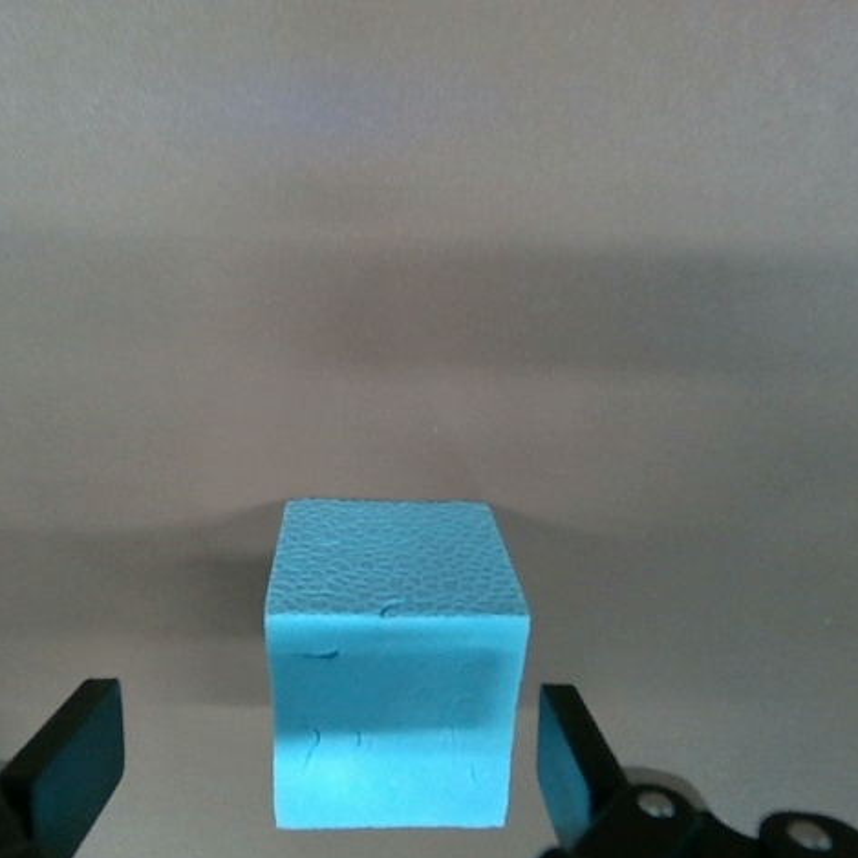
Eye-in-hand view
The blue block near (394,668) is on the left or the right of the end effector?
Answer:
Right
